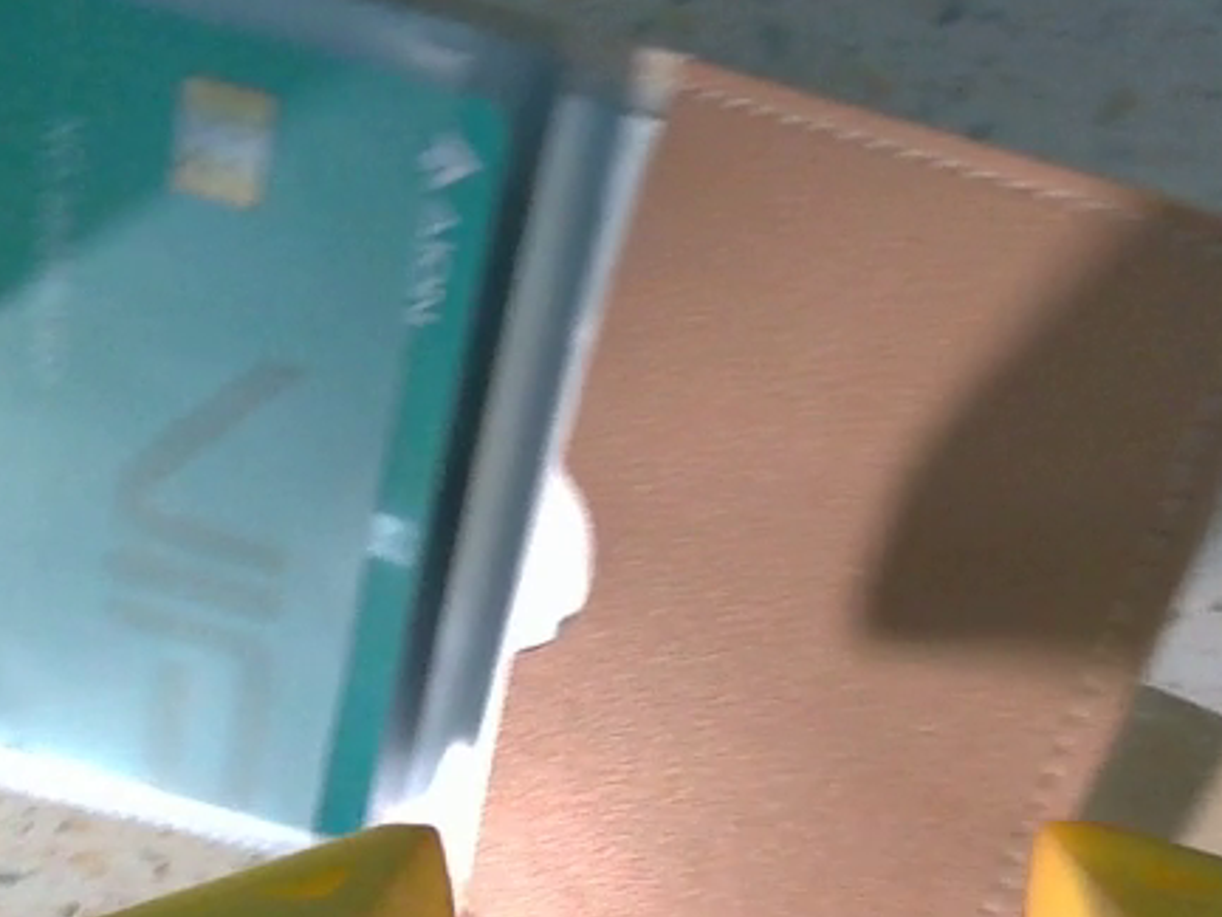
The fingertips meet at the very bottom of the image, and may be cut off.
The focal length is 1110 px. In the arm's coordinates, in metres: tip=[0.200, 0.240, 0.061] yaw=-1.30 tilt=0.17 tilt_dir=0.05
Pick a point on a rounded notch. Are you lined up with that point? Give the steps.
Rounded notch: pixel (554, 588)
Where the gripper would land: (725, 714)
Gap right in the picture: about -0.019 m
Gap up in the picture: about 0.013 m
Picture right, in the arm's axes = (cos(yaw), sin(yaw)) = (cos(-1.30), sin(-1.30)) = (0.267, -0.964)
Picture up, in the arm's axes = (-sin(yaw), cos(yaw)) = (0.964, 0.267)
Move = gap right * picture right + gap up * picture up = -0.019 * (0.267, -0.964) + 0.013 * (0.964, 0.267) = (0.007, 0.022) m
Goal = tip + move = (0.200, 0.240) + (0.007, 0.022) = (0.207, 0.262) m
Distance to move = sqrt(0.007^2 + 0.022^2) = 0.023 m
Lined up (within 0.02 m)? 0.023 >= 0.02, so no
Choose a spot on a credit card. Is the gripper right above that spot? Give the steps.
Credit card: pixel (153, 433)
Where the gripper would land: (725, 714)
Gap right in the picture: about -0.060 m
Gap up in the picture: about 0.031 m
Picture right, in the arm's axes = (cos(yaw), sin(yaw)) = (cos(-1.30), sin(-1.30)) = (0.267, -0.964)
Picture up, in the arm's axes = (-sin(yaw), cos(yaw)) = (0.964, 0.267)
Move = gap right * picture right + gap up * picture up = -0.060 * (0.267, -0.964) + 0.031 * (0.964, 0.267) = (0.014, 0.066) m
Goal = tip + move = (0.200, 0.240) + (0.014, 0.066) = (0.214, 0.306) m
Distance to move = sqrt(0.014^2 + 0.066^2) = 0.067 m
Lined up (within 0.02 m)? 0.067 >= 0.02, so no
